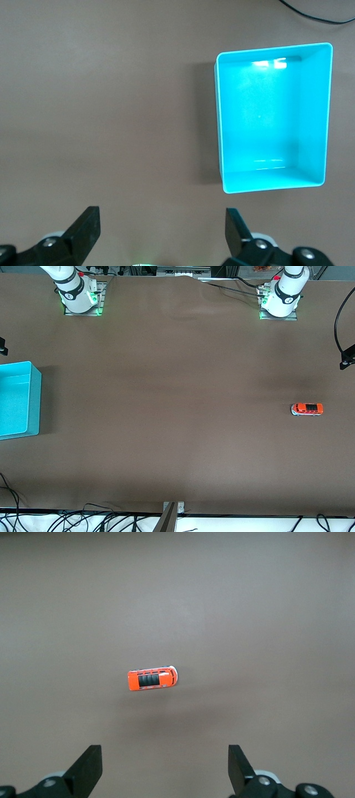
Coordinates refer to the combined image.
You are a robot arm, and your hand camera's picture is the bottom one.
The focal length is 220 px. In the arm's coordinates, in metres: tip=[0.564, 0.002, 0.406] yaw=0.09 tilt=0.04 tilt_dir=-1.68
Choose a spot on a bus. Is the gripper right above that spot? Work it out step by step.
Bus: pixel (153, 680)
Going straight down, the gripper lands at: (176, 672)
Error right in the picture ≈ -0.056 m
Error up in the picture ≈ -0.015 m
Picture right, in the arm's axes = (cos(yaw), sin(yaw)) = (cos(0.09), sin(0.09)) = (0.996, 0.090)
Picture up, in the arm's axes = (-sin(yaw), cos(yaw)) = (-0.090, 0.996)
Move = error right · picture right + error up · picture up = -0.056 · (0.996, 0.090) + (-0.015) · (-0.090, 0.996) = (-0.054, -0.020) m
Target = tip + move = (0.564, 0.002) + (-0.054, -0.020) = (0.510, -0.018) m
Length of the move = √((-0.054)² + (-0.020)²) = 0.058 m
Lined up (within 0.02 m)? 0.058 ≥ 0.02, so no
